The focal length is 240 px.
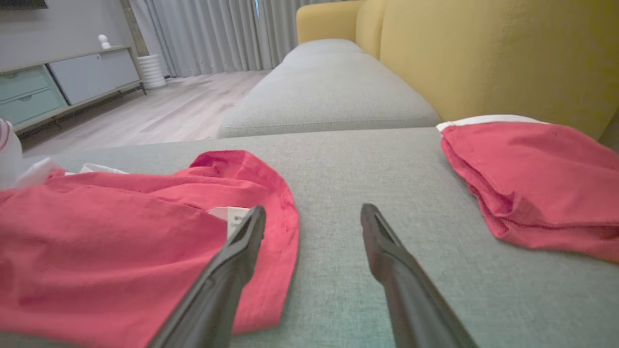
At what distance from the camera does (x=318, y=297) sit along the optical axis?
0.151 metres

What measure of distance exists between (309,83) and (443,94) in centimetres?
36.0

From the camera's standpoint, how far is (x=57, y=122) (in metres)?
1.883

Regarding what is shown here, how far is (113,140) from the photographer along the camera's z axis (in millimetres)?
1510

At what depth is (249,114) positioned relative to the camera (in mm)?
579

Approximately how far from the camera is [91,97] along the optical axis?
6.452ft

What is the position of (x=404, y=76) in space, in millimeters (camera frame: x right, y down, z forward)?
(352, -438, 885)

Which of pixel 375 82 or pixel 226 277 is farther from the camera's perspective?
pixel 375 82

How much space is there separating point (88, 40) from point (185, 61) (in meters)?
1.246

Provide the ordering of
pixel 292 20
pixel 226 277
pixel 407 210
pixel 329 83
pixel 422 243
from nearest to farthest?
pixel 226 277 → pixel 422 243 → pixel 407 210 → pixel 329 83 → pixel 292 20

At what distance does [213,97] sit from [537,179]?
2.472 meters

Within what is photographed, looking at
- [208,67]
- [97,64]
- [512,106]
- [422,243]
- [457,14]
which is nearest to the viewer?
[422,243]

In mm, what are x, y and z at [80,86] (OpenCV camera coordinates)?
(-1885, -876, 1866)

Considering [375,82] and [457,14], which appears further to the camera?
[375,82]

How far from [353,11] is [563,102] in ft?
7.641

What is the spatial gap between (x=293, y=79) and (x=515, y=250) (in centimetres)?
76.6

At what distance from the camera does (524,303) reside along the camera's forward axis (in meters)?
0.140

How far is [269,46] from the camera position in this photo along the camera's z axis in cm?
319.4

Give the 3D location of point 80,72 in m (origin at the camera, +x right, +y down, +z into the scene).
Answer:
(-1.884, -0.991, 1.857)

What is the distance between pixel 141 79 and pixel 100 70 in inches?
20.19

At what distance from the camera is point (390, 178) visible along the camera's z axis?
24.8 centimetres

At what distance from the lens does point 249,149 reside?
0.336 m

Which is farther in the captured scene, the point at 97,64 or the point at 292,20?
the point at 292,20
